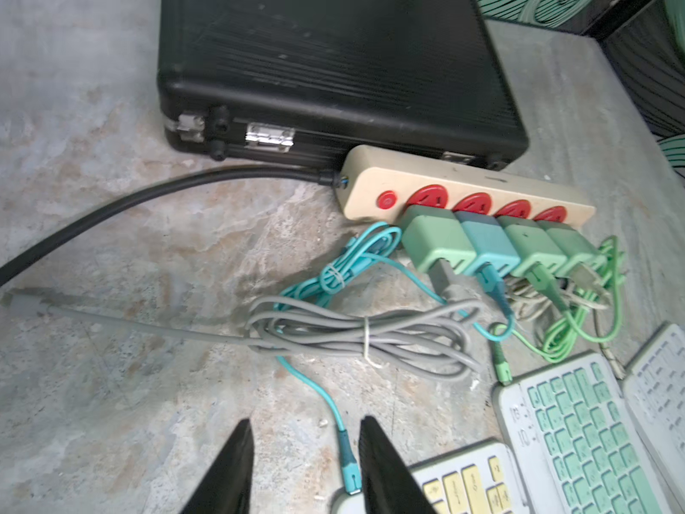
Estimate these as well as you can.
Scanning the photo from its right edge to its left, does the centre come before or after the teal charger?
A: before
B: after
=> B: after
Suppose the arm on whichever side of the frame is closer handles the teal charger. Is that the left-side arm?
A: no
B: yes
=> A: no
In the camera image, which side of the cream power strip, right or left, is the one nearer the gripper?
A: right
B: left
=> B: left
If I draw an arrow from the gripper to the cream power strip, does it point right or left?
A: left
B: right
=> B: right
